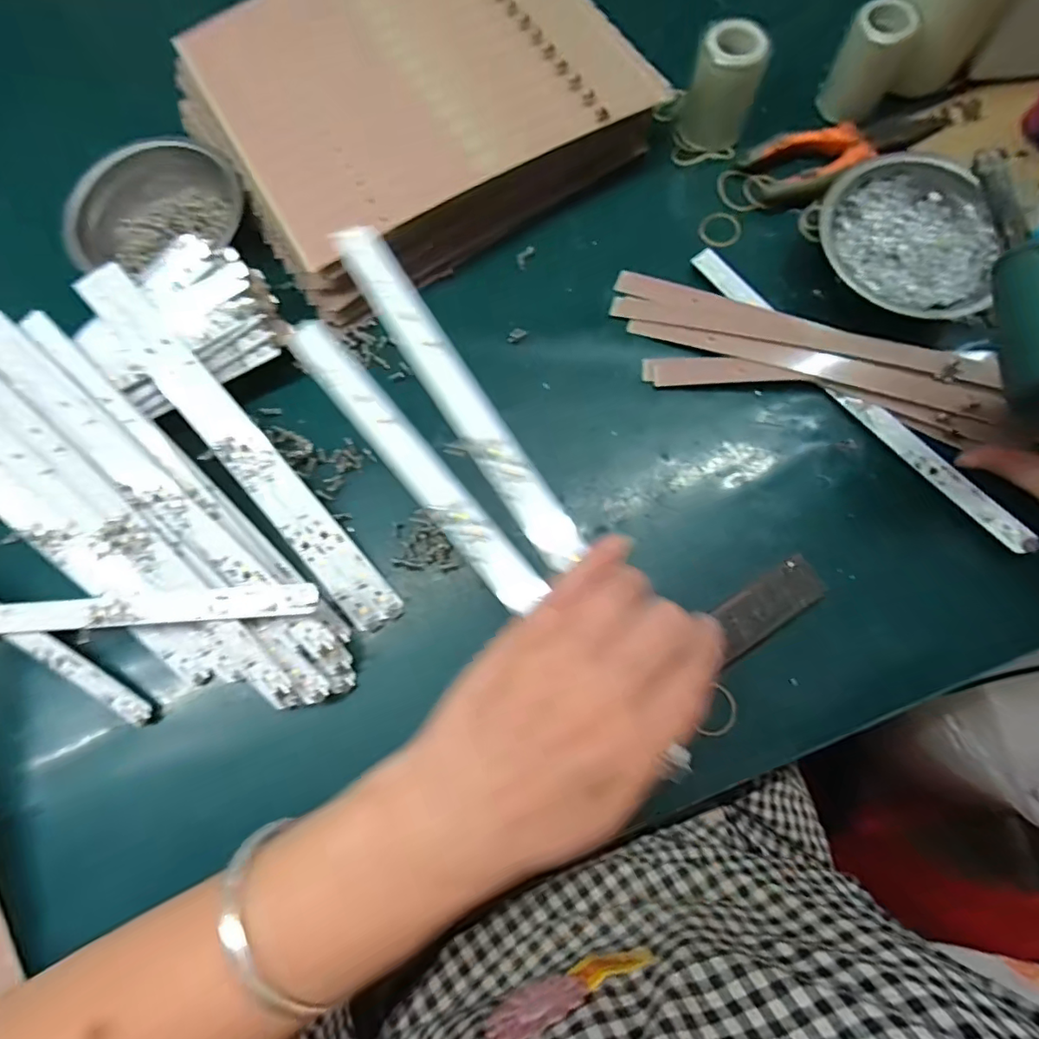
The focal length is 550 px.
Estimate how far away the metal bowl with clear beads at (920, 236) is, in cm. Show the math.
Edge pixels: (818, 236), (999, 236)
Real size ≈ 12.8 cm
Apparent size = 999 − 818 = 181 px
Depth = focal length × real size ÷ apparent size = 550 × 12.8 ÷ 181 = 38.9 cm
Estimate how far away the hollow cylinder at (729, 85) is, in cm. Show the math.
Edge pixels: (744, 18), (705, 152)
Real size ≈ 10.3 cm
Apparent size = √((744 − 705)² + (152 − 18)²) = 140 px
Depth = focal length × real size ÷ apparent size = 550 × 10.3 ÷ 140 = 40.5 cm
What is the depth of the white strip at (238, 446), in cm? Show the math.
Edge pixels: (92, 272), (386, 622)
Real size ≈ 29.4 cm
Apparent size = √((386 − 92)² + (622 − 272)²) = 457 px
Depth = focal length × real size ÷ apparent size = 550 × 29.4 ÷ 457 = 35.4 cm
